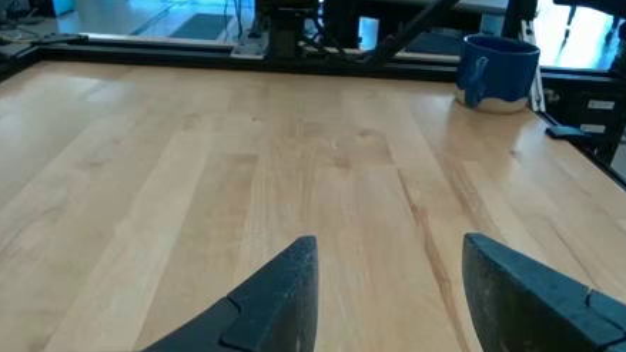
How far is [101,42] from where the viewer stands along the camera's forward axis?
0.77 metres

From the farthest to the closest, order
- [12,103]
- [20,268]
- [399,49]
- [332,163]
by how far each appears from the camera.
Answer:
[399,49] → [12,103] → [332,163] → [20,268]

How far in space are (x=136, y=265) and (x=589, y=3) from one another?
844 mm

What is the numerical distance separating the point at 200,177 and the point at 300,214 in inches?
4.27

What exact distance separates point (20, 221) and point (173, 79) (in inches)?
13.94

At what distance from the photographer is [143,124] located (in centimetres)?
52.7

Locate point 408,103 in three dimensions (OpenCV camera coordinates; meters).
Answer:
(0.133, -0.101, 0.632)

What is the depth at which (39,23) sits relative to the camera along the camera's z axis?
3551 mm

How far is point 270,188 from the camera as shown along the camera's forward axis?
41.5 centimetres

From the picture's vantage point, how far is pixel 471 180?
446mm

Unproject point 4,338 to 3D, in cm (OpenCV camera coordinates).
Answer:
(-16.7, 8.9, 26.3)

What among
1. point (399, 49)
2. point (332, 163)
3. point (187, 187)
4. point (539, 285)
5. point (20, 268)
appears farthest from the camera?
point (399, 49)

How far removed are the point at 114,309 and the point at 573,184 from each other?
419 mm

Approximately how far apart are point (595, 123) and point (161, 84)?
0.69 meters

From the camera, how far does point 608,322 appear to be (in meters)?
0.06

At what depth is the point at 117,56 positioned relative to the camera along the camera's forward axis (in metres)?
0.72

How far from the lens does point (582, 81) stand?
699 mm

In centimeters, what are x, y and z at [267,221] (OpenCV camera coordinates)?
(-3.5, 3.6, 36.9)

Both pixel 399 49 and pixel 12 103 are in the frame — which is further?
pixel 399 49

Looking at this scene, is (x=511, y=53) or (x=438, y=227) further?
(x=511, y=53)

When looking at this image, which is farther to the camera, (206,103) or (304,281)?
(206,103)

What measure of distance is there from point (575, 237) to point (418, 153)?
18.1 centimetres

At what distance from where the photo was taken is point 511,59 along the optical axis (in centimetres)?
57.4
